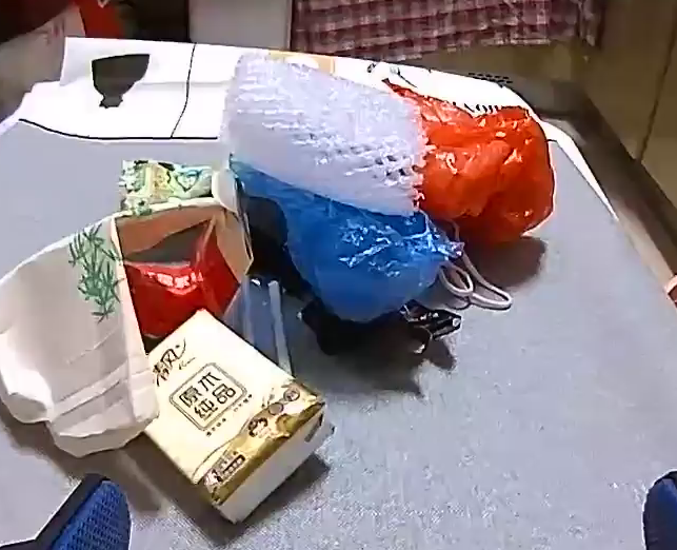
(1) Camera-to-pixel [411, 545] range in inches? Leave out the unit.
Solution: 8.5
(2) Is pixel [219, 242] in front of pixel [457, 85], as seen from the camera? Reply YES or NO.
Solution: YES
(3) How far is pixel [457, 85] from pixel [219, 242] in inches? Leave out the unit.
Solution: 14.6
